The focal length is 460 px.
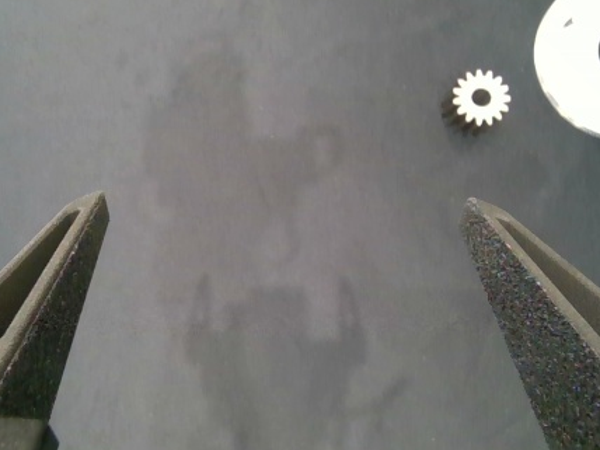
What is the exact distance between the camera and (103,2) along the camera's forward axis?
0.362 m

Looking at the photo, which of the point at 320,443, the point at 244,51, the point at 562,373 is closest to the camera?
the point at 562,373

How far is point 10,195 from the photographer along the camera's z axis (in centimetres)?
34.0

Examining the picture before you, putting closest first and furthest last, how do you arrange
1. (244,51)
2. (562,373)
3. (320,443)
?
(562,373) < (320,443) < (244,51)

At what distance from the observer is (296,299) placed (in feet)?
1.159

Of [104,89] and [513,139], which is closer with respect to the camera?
[104,89]

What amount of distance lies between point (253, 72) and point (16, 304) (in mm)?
317

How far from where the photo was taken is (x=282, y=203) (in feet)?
1.178

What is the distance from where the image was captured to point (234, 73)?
0.365 meters

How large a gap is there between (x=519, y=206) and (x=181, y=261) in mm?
266

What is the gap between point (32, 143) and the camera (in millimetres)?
345

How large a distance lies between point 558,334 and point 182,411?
1.010ft

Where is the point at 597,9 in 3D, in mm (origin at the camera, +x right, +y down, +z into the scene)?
(232, -170, 385)

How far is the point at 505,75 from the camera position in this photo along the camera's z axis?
38.3cm

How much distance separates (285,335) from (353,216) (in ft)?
0.349

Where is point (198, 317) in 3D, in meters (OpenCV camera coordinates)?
(-0.079, 0.072, 0.346)

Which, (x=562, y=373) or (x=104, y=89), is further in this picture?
(x=104, y=89)

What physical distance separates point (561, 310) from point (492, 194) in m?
0.302

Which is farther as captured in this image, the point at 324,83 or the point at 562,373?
the point at 324,83

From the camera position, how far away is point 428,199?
368mm

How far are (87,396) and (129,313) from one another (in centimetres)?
7.1

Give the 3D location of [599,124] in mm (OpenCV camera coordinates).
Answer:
(229, -78, 377)

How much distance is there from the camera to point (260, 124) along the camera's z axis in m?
0.363
